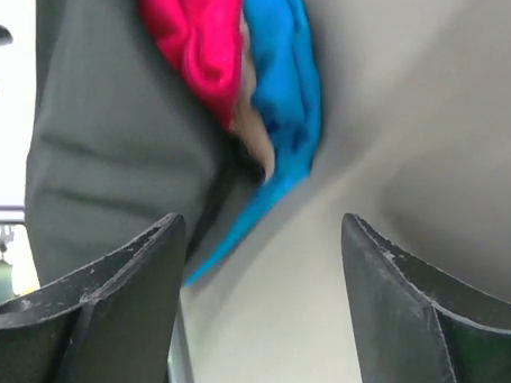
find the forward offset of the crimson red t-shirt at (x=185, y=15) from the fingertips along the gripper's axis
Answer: The crimson red t-shirt at (x=185, y=15): 0.087m.
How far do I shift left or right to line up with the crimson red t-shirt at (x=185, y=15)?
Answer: Something like 0.033m left.
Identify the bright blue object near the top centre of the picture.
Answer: It is a piece of crumpled blue cloth, possibly a garment.
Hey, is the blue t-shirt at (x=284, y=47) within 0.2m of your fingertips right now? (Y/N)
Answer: Y
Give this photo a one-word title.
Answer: Fabrics
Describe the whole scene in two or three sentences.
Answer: Two dark gripper fingers reach in from the bottom corners over a plain pale surface. Near the top, red, blue and peach fabrics are bunched together beside a large dark grey area on the left. The view is tilted and somewhat blurry.
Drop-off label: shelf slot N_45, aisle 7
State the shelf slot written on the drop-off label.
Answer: Slot N_45
